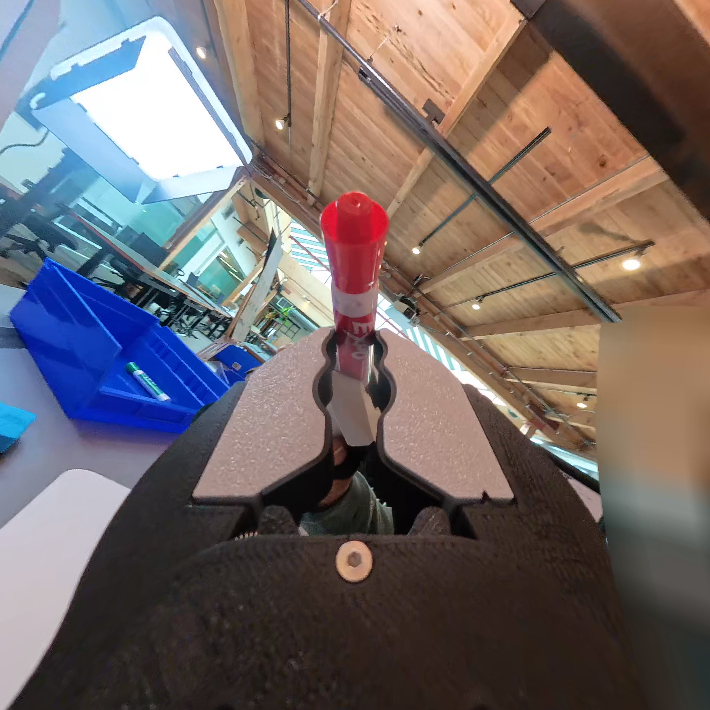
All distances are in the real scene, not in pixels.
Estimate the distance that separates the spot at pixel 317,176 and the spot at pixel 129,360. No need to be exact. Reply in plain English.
Somewhere around 475cm.
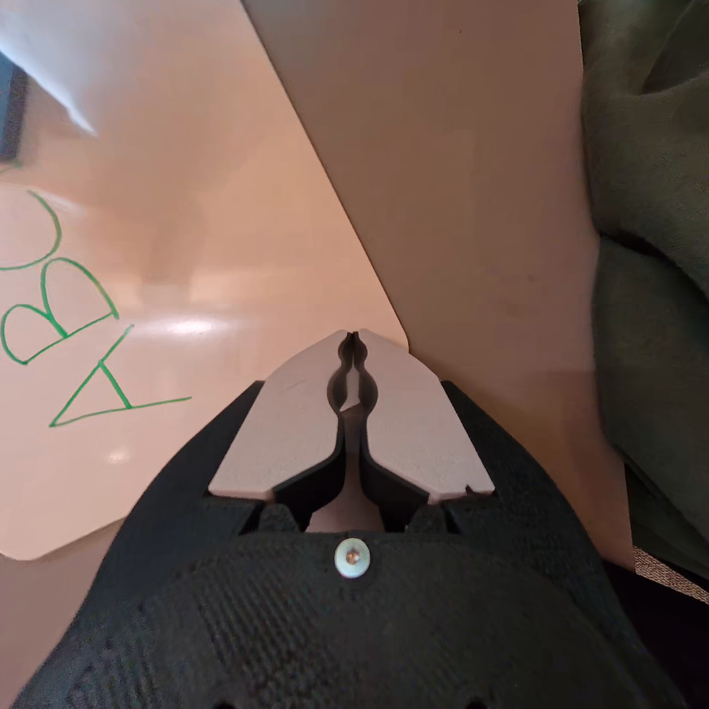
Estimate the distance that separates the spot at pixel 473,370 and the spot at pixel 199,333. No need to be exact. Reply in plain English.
Somewhere around 14cm.
